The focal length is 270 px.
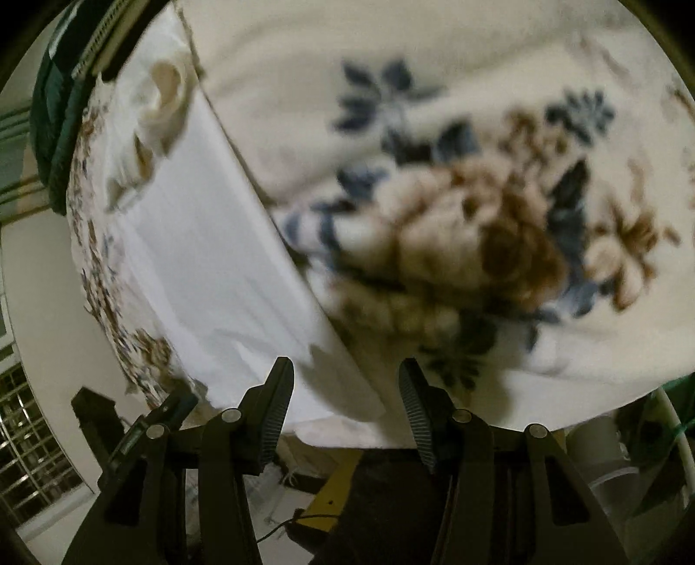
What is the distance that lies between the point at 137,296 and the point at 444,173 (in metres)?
0.368

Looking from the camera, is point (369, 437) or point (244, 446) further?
point (369, 437)

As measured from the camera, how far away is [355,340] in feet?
0.524

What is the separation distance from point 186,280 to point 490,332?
221mm

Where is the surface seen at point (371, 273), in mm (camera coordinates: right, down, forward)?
(15, -11, 133)

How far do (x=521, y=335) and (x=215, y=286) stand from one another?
0.641ft

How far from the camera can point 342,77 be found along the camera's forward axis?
93 mm

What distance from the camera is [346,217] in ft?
0.428

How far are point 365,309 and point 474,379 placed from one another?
0.251ft

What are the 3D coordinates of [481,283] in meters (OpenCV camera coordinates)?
(0.062, -0.006, 0.109)

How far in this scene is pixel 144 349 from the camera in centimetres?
36.2

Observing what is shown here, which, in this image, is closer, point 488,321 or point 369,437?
point 488,321

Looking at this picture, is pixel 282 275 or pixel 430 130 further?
pixel 282 275

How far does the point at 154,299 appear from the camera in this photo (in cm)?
24.5

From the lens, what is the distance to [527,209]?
0.095 metres

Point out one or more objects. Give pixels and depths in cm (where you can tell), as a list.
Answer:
- blanket (435, 131): 9.8 cm
- wire rack (26, 435)

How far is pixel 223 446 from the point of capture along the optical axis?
0.063 meters
